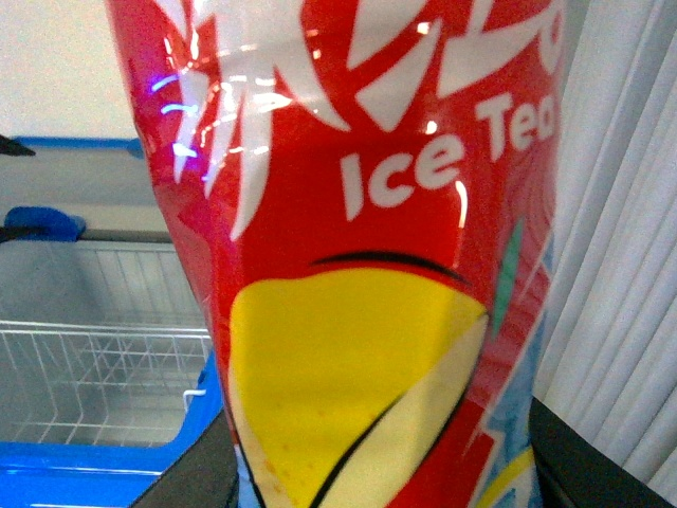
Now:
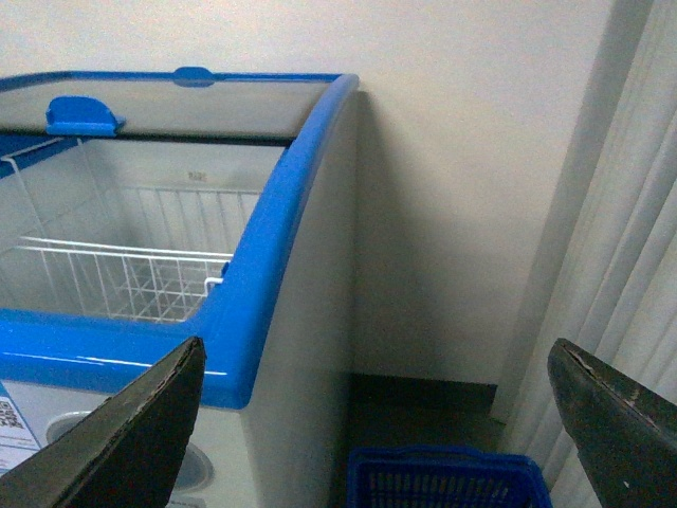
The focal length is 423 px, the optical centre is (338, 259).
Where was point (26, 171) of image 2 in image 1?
out of view
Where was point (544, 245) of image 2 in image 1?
hidden
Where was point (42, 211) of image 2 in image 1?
out of view
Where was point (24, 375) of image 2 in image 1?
out of view
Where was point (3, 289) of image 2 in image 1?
out of view
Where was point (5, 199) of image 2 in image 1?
out of view
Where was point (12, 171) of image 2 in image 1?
out of view
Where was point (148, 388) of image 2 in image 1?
on the gripper
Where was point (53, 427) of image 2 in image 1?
out of view
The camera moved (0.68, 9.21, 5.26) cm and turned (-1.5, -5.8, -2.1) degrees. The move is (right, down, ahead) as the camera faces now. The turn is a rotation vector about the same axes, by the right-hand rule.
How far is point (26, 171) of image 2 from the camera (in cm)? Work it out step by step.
In image 1: out of view, so can't triangulate
Depth ≈ 63.0 cm
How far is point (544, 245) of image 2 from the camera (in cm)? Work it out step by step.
In image 1: hidden, so can't triangulate
Depth ≈ 71.7 cm
